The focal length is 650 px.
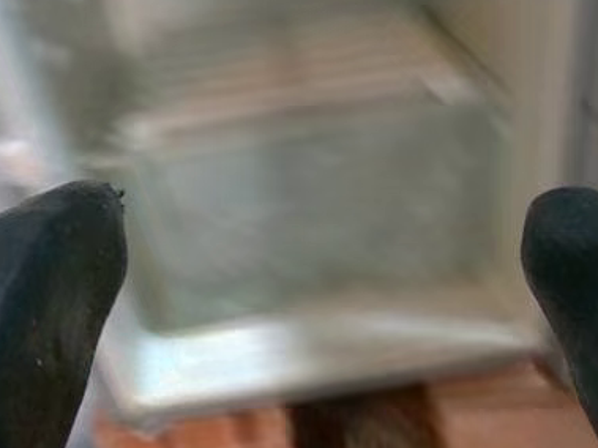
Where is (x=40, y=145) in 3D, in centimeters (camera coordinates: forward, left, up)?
(47.3, 19.2, 5.8)

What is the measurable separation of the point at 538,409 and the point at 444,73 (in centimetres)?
32.1

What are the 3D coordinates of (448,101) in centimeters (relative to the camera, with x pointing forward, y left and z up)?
(54.0, -12.6, 10.3)

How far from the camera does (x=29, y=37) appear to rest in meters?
0.475

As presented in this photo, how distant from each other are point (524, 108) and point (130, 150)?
327 millimetres

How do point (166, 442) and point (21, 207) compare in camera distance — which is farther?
point (166, 442)

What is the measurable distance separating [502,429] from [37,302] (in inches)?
23.69

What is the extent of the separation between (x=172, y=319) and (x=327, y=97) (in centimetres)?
28.8

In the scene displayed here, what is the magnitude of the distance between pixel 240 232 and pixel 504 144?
253 mm

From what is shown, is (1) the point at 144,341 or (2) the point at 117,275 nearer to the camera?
(2) the point at 117,275

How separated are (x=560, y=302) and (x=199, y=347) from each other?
592 millimetres

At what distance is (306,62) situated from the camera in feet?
1.916

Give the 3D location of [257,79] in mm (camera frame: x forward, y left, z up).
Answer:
(570, 37, 129)

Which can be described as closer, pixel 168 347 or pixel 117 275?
pixel 117 275

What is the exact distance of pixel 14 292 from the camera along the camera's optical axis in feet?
0.213

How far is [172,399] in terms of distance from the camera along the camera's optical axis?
620 millimetres

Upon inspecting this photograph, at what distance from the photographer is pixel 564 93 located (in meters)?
0.451

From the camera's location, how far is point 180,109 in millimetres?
542

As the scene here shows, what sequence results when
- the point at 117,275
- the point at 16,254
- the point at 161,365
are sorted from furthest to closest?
1. the point at 161,365
2. the point at 117,275
3. the point at 16,254

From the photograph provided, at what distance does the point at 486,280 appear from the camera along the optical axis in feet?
2.189

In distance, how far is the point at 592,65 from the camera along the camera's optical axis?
1.343 ft

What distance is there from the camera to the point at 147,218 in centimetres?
59.2

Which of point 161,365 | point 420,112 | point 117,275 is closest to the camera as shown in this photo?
point 117,275
